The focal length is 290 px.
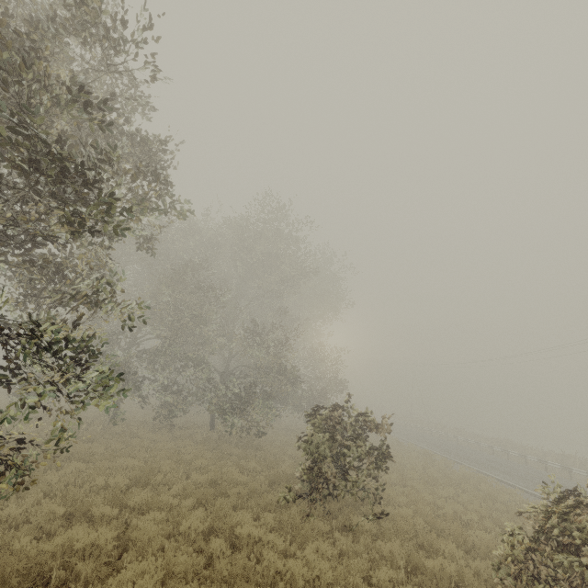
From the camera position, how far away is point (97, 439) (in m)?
14.0

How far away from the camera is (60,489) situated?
8.49 meters

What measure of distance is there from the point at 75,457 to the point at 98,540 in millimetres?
8038

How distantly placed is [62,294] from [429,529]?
12.0m

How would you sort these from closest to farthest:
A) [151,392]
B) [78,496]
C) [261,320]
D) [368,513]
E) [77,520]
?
[77,520]
[78,496]
[368,513]
[261,320]
[151,392]

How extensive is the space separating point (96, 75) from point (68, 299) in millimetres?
5401

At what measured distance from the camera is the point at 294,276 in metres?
20.1

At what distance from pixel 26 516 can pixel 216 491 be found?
15.8 ft

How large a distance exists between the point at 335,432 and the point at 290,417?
27.9 metres

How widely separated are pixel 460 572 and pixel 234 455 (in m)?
11.3

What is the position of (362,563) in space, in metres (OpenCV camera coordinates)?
(1.63, 6.41, 6.99)

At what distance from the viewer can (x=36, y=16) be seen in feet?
18.7

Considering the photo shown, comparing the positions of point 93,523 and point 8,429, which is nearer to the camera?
point 93,523

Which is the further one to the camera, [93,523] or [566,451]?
[566,451]

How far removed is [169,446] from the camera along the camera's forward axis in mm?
14188

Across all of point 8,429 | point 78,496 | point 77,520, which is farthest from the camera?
point 8,429

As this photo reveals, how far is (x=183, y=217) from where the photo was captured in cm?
688

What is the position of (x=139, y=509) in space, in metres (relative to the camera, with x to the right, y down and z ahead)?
(-4.41, 6.13, 8.37)

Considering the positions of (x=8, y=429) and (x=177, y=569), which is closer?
(x=177, y=569)

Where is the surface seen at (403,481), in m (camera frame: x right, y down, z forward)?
(5.30, 9.06, 14.18)

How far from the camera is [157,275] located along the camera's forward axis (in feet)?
62.1

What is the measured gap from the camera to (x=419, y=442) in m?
30.3

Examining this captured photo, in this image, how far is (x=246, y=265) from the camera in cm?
2119
